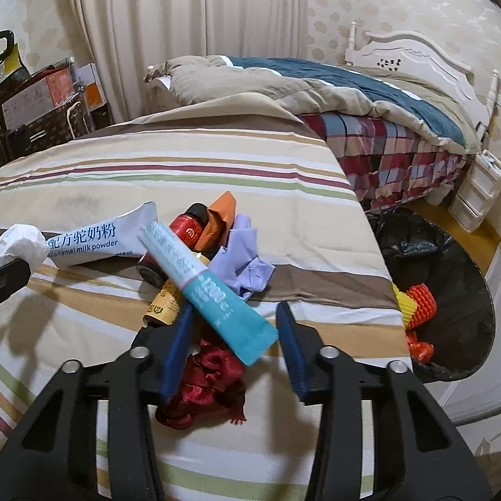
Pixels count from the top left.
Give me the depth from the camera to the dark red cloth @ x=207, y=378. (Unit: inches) Roughly 3.9 inches.
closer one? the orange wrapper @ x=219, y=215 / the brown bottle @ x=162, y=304 Should be the brown bottle.
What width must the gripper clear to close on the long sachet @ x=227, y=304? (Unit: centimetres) 1.9 centimetres or so.
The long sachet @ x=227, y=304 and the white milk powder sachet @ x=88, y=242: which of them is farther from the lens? My answer is the white milk powder sachet.
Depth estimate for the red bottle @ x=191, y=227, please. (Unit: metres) Around 0.163 metres.
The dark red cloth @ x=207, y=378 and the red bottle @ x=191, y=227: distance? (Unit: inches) They're about 4.0 inches apart.
